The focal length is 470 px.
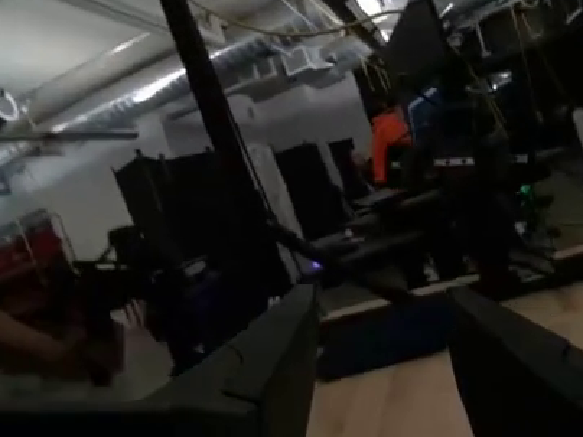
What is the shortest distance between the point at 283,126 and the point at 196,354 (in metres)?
4.608

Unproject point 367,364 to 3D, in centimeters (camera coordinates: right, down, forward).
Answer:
(10.9, 20.7, 65.8)

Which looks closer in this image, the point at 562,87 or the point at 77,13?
the point at 77,13

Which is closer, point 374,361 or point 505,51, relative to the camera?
point 374,361

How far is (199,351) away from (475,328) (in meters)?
0.927

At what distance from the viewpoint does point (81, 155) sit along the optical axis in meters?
4.752

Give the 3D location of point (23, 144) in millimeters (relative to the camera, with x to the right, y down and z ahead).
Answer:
(-2468, -683, 4655)

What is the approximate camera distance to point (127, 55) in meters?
4.456

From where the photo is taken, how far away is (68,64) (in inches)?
168.42

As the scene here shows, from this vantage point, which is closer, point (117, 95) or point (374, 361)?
point (374, 361)

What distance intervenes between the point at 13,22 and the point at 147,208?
5.214ft

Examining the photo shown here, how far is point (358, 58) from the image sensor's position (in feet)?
16.784

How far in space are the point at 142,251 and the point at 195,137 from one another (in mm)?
4445

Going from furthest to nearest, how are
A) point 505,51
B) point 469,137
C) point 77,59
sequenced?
point 505,51
point 77,59
point 469,137

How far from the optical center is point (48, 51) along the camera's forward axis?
394.8cm

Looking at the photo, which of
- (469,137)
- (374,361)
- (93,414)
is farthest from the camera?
(374,361)

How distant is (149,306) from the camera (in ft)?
3.182

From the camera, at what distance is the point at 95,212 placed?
466.8cm

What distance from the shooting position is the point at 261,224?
0.818 m

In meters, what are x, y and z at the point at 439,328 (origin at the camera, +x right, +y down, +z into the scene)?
(0.210, 0.156, 0.646)

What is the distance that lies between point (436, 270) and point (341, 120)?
169.15 inches

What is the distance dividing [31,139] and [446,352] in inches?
190.24

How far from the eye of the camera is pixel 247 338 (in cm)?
7.8
